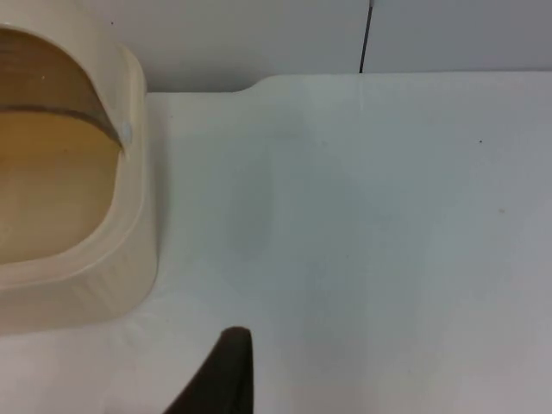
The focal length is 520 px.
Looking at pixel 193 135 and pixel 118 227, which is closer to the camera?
pixel 118 227

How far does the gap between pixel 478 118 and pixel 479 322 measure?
26.0 centimetres

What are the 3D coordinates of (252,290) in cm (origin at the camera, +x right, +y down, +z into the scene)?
(-2.3, 6.8, 52.4)

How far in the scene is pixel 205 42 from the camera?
0.633 m

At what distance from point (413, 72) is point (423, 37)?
0.055m

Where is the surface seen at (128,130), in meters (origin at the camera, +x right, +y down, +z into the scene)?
(-0.124, -0.078, 0.448)

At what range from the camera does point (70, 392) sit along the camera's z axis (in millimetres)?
477

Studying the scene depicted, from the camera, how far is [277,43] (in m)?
0.634

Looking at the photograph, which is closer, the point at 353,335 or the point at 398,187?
the point at 353,335

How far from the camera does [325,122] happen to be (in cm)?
63.6

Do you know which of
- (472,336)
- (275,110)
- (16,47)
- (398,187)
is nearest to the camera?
(16,47)

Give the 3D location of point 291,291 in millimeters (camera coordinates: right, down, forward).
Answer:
(16, 69, 522)

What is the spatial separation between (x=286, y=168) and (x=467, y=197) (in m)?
0.201

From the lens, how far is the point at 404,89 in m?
0.661

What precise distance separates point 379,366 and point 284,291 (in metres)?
0.114

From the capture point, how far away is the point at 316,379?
47.6 centimetres

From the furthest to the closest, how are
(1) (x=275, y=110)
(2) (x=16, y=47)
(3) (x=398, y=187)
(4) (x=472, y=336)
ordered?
(1) (x=275, y=110) > (3) (x=398, y=187) > (4) (x=472, y=336) > (2) (x=16, y=47)

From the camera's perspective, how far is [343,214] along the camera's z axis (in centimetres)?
56.7

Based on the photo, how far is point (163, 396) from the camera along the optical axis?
0.473 m

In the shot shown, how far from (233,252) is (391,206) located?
17.8 centimetres

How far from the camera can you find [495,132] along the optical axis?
620mm

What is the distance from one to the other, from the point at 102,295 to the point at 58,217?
0.531ft

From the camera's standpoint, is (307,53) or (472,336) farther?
(307,53)
